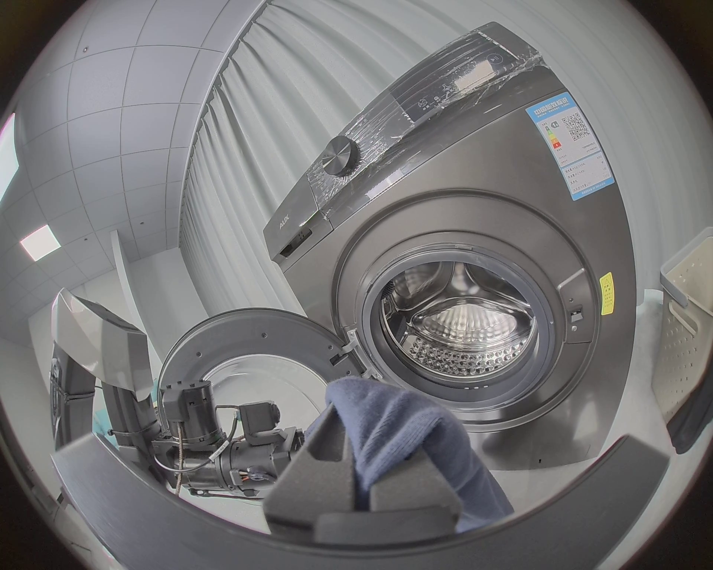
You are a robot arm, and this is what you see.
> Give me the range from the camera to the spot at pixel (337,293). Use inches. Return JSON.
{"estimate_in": 15.3}
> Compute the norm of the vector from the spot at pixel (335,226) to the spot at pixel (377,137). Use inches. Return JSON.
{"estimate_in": 5.9}
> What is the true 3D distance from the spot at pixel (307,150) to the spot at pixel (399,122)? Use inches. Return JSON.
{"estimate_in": 34.7}
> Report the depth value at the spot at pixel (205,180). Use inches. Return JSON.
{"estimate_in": 63.5}
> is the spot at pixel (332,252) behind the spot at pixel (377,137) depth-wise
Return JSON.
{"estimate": true}
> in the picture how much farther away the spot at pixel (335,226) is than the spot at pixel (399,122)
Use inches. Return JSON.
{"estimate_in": 4.7}
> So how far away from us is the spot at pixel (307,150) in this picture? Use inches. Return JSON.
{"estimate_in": 33.7}
